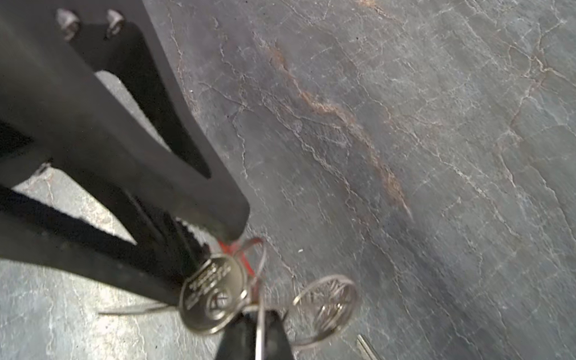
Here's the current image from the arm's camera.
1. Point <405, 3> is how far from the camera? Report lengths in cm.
34.5 centimetres
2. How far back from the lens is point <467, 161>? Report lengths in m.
0.303 metres
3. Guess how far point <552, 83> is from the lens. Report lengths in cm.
32.4 centimetres
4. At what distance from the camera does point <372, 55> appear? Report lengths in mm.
328 millimetres
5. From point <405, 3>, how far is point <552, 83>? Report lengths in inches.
5.2 inches
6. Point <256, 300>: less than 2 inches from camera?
no
